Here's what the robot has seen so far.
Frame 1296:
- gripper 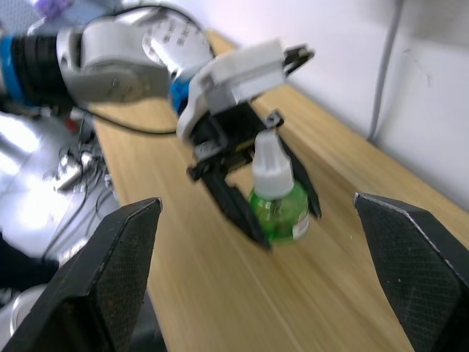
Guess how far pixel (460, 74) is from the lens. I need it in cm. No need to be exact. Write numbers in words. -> twenty-one centimetres
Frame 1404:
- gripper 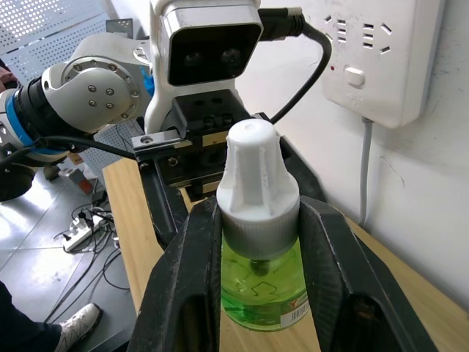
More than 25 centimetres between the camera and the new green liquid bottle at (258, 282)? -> nope
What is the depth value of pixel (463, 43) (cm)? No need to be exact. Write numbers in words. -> eighteen centimetres
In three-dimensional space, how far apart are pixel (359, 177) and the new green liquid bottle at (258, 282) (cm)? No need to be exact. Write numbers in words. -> twenty-seven centimetres
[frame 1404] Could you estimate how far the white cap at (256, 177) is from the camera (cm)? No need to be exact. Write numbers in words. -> eight centimetres
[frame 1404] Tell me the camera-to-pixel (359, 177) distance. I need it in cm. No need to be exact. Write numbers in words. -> thirty-three centimetres
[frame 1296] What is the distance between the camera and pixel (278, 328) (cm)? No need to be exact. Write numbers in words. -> twenty-three centimetres
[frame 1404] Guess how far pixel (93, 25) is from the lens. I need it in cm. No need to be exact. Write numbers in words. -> one hundred eighteen centimetres
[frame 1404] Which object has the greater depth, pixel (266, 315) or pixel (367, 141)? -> pixel (367, 141)
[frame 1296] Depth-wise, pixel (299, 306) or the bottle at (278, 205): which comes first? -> the bottle at (278, 205)
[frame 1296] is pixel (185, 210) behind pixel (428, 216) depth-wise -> yep
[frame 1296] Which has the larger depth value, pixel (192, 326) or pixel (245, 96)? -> pixel (192, 326)
